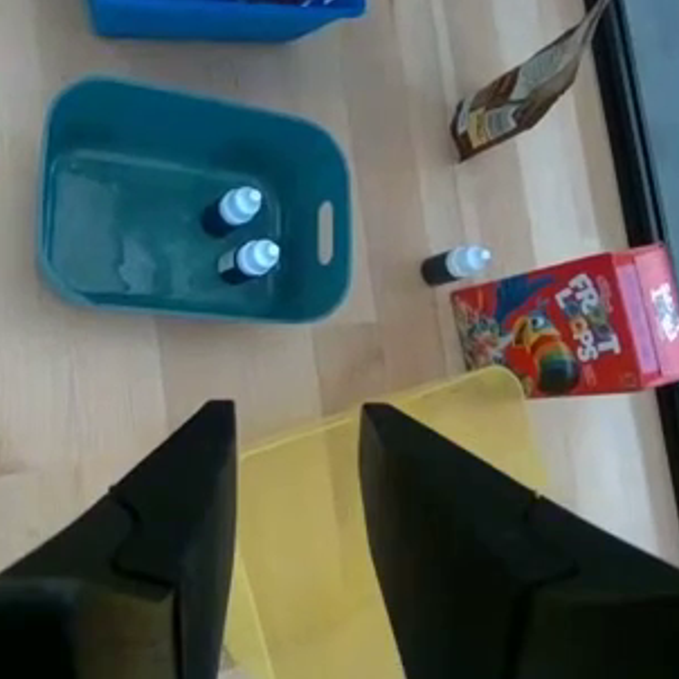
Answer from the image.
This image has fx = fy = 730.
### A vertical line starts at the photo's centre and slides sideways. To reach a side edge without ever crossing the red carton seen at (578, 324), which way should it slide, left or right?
Left

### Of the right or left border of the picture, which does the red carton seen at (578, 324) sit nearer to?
Right

